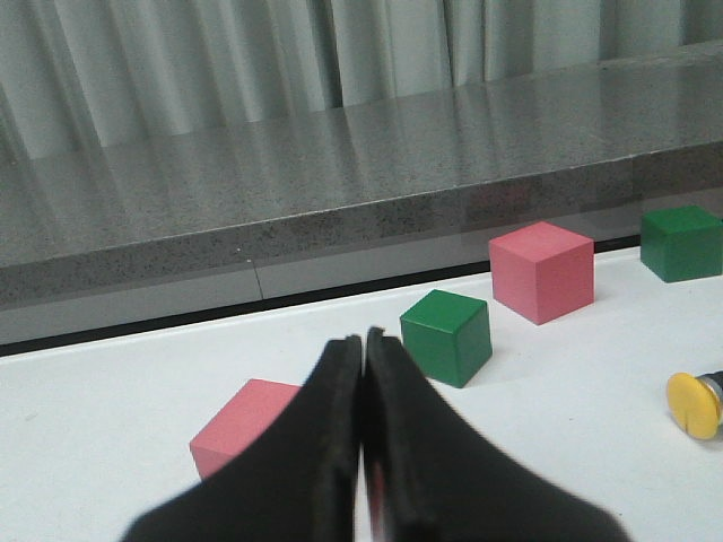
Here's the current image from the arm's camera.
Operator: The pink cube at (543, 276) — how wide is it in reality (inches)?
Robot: 3.2 in.
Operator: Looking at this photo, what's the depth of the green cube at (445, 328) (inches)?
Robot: 15.5 in.
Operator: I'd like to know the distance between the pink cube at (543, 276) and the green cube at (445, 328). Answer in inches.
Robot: 4.1 in.
